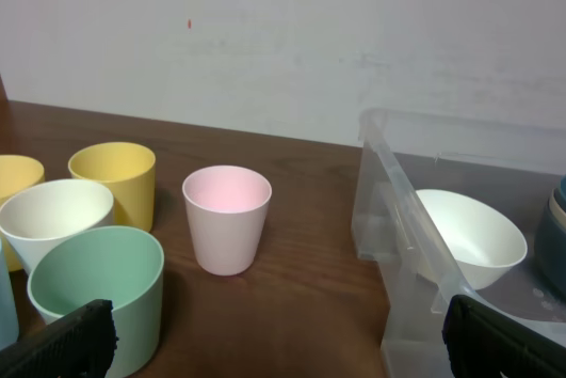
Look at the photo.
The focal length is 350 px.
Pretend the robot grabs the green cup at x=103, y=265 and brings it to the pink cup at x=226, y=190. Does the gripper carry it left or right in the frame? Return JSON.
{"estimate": "right"}

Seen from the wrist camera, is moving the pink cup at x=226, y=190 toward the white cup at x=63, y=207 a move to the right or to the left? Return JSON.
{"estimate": "left"}

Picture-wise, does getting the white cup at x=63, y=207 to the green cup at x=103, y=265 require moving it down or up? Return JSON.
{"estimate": "down"}

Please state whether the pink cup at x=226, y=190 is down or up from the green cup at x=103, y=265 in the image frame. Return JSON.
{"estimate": "up"}

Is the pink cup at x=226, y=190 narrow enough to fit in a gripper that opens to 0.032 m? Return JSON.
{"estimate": false}

